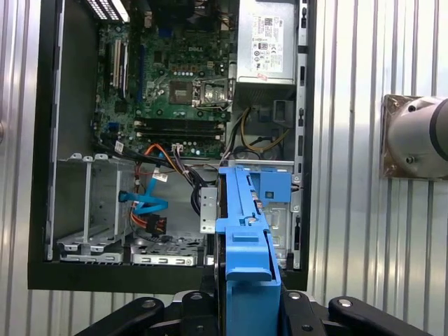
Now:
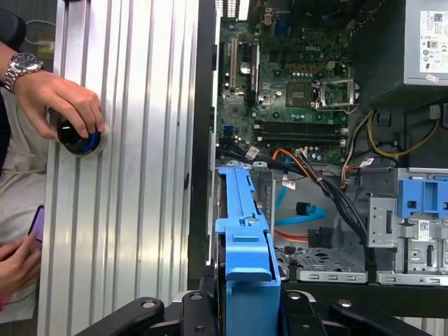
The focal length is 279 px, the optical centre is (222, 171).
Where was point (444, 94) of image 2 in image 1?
[287, 92]
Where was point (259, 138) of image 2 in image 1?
[138, 134]
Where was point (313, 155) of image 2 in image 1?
[192, 150]
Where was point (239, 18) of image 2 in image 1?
[124, 20]
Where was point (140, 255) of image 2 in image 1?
hidden
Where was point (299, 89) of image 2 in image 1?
[181, 88]
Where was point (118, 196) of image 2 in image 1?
[15, 189]
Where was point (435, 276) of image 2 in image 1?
hidden
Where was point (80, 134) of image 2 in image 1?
out of view
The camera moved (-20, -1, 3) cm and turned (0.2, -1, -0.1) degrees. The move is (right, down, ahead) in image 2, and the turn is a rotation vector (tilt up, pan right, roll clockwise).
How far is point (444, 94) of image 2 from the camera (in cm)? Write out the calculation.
Same point in image 1: (287, 92)
Lens distortion: small
With the camera's turn undone = (287, 92) rotated by (-0.2, 1, 0.1) degrees = (292, 93)
Shift in x = 292 - 444 = -152 px
Pixels from centre = 292 - 222 = 70 px
Depth = (focal length * move right - pixels from centre * move ahead) / shift = (279 * (-20) - 70 * 3) / (-152) = (-5580 - 210) / (-152) = -5790 / (-152) = 38.1 cm
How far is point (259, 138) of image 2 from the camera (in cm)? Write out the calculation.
Same point in image 1: (138, 134)
Lens distortion: small
With the camera's turn undone = (138, 134) rotated by (-0.2, 1, 0.1) degrees = (143, 135)
Shift in x = 143 - 259 = -116 px
Pixels from centre = 143 - 222 = -79 px
Depth = (focal length * move right - pixels from centre * move ahead) / shift = (279 * (-20) - (-79) * 3) / (-116) = (-5580 - (-237)) / (-116) = -5343 / (-116) = 46.1 cm
